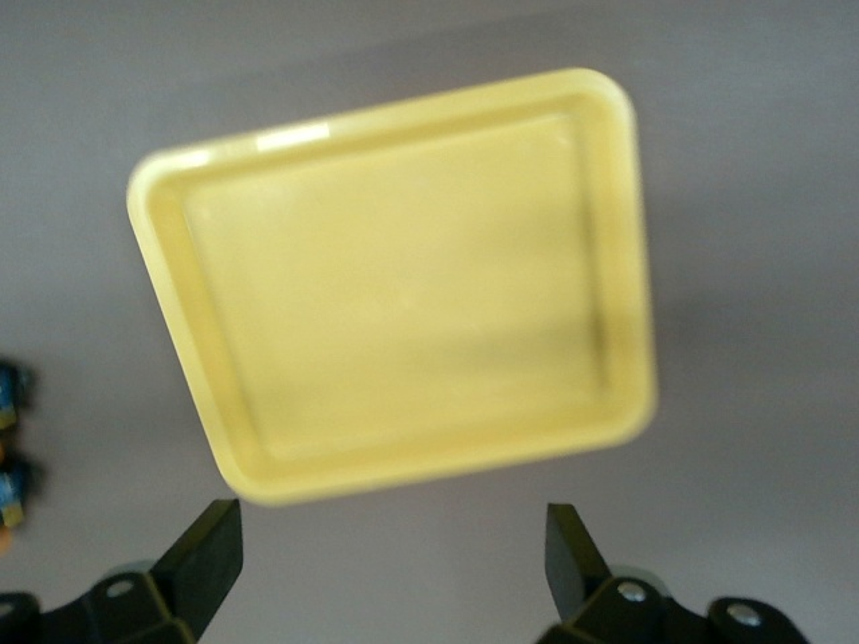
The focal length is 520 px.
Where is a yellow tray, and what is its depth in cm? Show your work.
Location: (404, 281)
Opposite edges: (171, 340), (645, 246)
Size in pixels = sqrt((645 - 171)**2 + (340 - 246)**2) = 483 px
True size ~ 33.6 cm
Depth = focal length * true size / size in pixels = 520 * 33.6 / 483 = 36.2 cm
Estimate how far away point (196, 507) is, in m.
0.436
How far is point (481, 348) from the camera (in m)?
0.399
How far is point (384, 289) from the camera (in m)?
0.386
